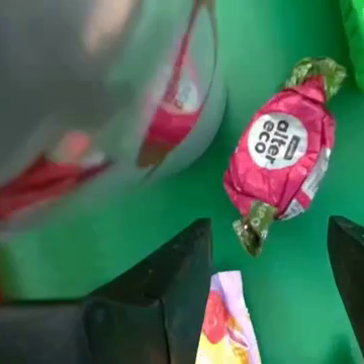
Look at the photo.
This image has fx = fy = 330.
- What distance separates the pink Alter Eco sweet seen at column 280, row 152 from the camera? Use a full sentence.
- The picture puts the pink Alter Eco sweet seen at column 280, row 152 at a depth of 110 millimeters.
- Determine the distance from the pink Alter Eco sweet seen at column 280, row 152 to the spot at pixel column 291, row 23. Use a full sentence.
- The Euclidean distance from the pink Alter Eco sweet seen at column 280, row 152 to the spot at pixel column 291, row 23 measures 53 millimeters.
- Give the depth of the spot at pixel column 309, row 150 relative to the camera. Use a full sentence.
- From the look of it, the spot at pixel column 309, row 150 is 107 millimeters from the camera.
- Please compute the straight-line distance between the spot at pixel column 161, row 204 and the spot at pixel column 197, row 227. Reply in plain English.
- Straight-line distance, the spot at pixel column 161, row 204 to the spot at pixel column 197, row 227: 41 millimeters.
